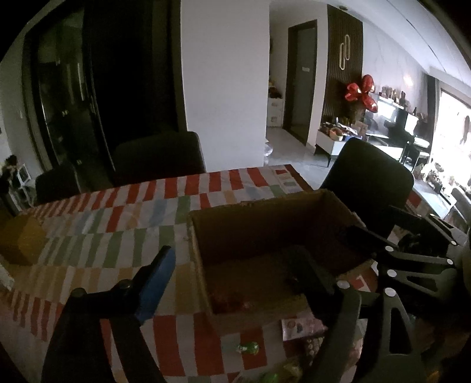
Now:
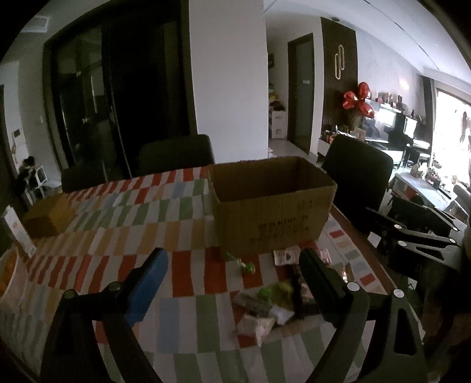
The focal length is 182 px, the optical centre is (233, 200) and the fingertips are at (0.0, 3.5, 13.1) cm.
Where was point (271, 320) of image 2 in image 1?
out of view
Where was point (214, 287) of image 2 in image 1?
[208, 367]
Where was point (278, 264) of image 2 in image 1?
[287, 339]
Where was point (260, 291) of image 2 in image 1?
[264, 378]
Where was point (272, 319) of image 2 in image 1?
out of view
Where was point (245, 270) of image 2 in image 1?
[246, 352]
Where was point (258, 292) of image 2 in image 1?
[262, 379]
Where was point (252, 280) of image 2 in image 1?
[254, 361]
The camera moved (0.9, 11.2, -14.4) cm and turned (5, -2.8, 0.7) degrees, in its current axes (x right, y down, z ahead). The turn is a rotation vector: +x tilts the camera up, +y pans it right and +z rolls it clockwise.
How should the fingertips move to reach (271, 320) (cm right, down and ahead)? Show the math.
Same point in image 1: out of view, so can't triangulate
Depth ~ 22.4 cm
Right of the camera ~ 5.7 cm
Down from the camera ~ 17.9 cm
From the fingertips = (right, down, depth) - fingertips = (5.7, 17.9, 22.4) - (0.0, 3.5, 13.1) = (5.7, 14.4, 9.3) cm
Is that point where the fingertips would close? no
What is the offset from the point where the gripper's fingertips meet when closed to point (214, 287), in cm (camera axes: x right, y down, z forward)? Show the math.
Same point in image 1: (208, 367)
Lens distortion: too large to triangulate
Depth ~ 31.0 cm
Right of the camera ~ -3.5 cm
Down from the camera ~ 16.2 cm
From the fingertips = (right, down, depth) - fingertips = (-3.5, 16.2, 31.0) - (0.0, 3.5, 13.1) = (-3.5, 12.7, 17.9) cm
Is that point where the fingertips would close? no
